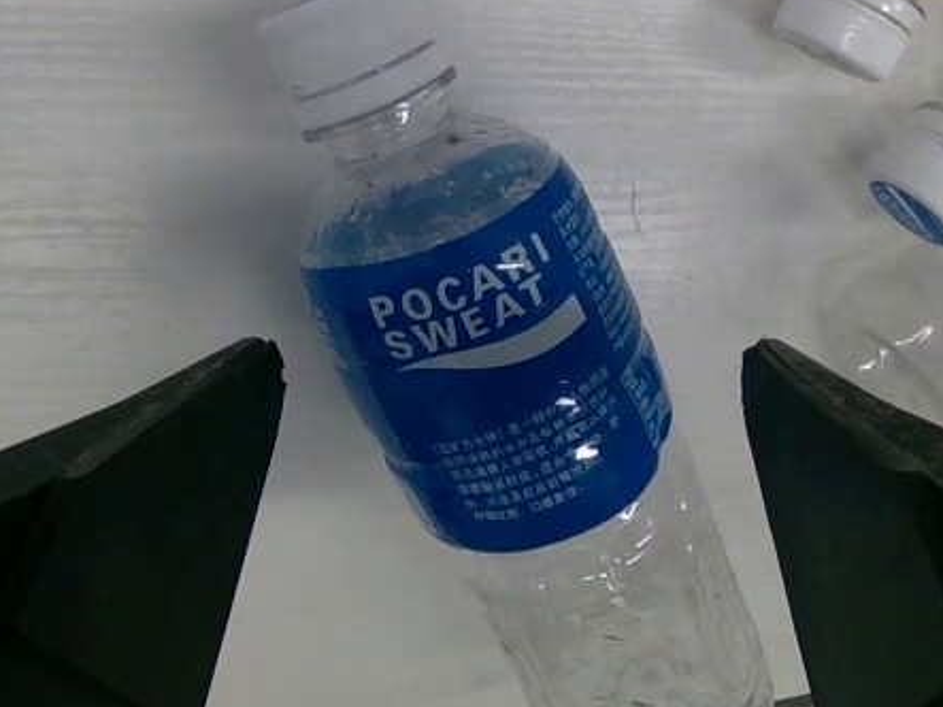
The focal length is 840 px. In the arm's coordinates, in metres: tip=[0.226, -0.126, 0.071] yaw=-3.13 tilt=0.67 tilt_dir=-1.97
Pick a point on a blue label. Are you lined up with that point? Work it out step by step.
Blue label: pixel (492, 350)
Spot straight below the gripper: (511, 350)
Offset right in the image: about -0.004 m
Offset up in the image: about 0.000 m
Image right, in the arm's axes = (cos(yaw), sin(yaw)) = (cos(-3.13), sin(-3.13)) = (-1.000, -0.012)
Image up, in the arm's axes = (-sin(yaw), cos(yaw)) = (0.012, -1.000)
Move = offset right * image right + offset up * image up = -0.004 * (-1.000, -0.012) + 0.000 * (0.012, -1.000) = (0.004, 0.000) m
Goal = tip + move = (0.226, -0.126) + (0.004, 0.000) = (0.230, -0.126) m
Distance to move = sqrt(0.004^2 + 0.000^2) = 0.004 m
Lined up (within 0.02 m)? 0.004 < 0.02, so yes
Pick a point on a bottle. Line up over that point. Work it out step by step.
Bottle: pixel (469, 292)
Spot straight below the gripper: (511, 350)
Offset right in the image: about -0.008 m
Offset up in the image: about 0.011 m
Image right, in the arm's axes = (cos(yaw), sin(yaw)) = (cos(-3.13), sin(-3.13)) = (-1.000, -0.012)
Image up, in the arm's axes = (-sin(yaw), cos(yaw)) = (0.012, -1.000)
Move = offset right * image right + offset up * image up = -0.008 * (-1.000, -0.012) + 0.011 * (0.012, -1.000) = (0.008, -0.011) m
Goal = tip + move = (0.226, -0.126) + (0.008, -0.011) = (0.234, -0.137) m
Distance to move = sqrt(0.008^2 + (-0.011)^2) = 0.014 m
Lined up to begin with (within 0.02 m)? 0.014 < 0.02, so yes
